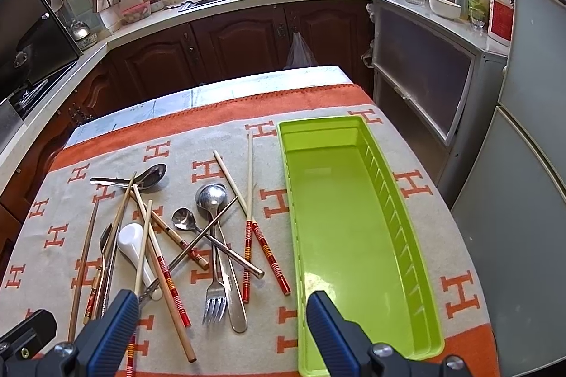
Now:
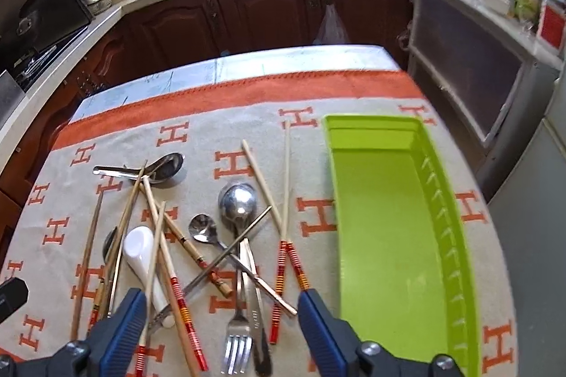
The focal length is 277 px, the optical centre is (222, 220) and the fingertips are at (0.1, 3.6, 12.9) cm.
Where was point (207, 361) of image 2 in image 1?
[191, 323]
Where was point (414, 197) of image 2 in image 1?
[360, 181]
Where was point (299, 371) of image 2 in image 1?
[270, 323]
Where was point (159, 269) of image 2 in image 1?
[148, 253]
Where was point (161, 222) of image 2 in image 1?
[149, 217]
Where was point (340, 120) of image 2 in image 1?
[291, 126]
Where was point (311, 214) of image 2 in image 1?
[272, 200]
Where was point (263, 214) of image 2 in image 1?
[231, 202]
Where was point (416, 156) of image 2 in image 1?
[361, 149]
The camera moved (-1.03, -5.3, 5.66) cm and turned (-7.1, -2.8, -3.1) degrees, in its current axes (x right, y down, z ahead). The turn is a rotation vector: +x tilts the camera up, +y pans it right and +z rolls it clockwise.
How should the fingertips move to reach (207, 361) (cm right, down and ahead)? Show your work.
In image 1: (191, 323)
Lens distortion: too large to triangulate
Depth ≈ 21.6 cm
Right of the camera ≈ -1.2 cm
Down from the camera ≈ 12.2 cm
From the fingertips = (right, down, depth) − fingertips = (-1.2, 12.2, 21.6) − (0.1, 3.6, 12.9) = (-1.3, 8.6, 8.7) cm
Between the fingers? no
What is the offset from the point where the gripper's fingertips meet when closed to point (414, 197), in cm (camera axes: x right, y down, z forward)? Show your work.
In image 1: (360, 181)
Lens distortion: significant, but it mostly cancels in the depth
With the camera's turn undone = (360, 181) rotated by (7.1, 2.8, 3.1) degrees = (384, 152)
Parallax in y = 152 − 197 = -45 px
Pixels from centre = 152 − 220 = -68 px
Depth = (focal length × move down − pixels from centre × move ahead) ÷ parallax = (277 × (-5.3) − (-68) × 5.66) ÷ (-45) = (-1468.1 − (-384.88)) ÷ (-45) = -1083.22 ÷ (-45) = 24.1 cm
Right of the camera ≈ 20.3 cm
Down from the camera ≈ -2.4 cm
From the fingertips = (right, down, depth) − fingertips = (20.3, -2.4, 24.1) − (0.1, 3.6, 12.9) = (20.2, -6.0, 11.2) cm
Between the fingers? no
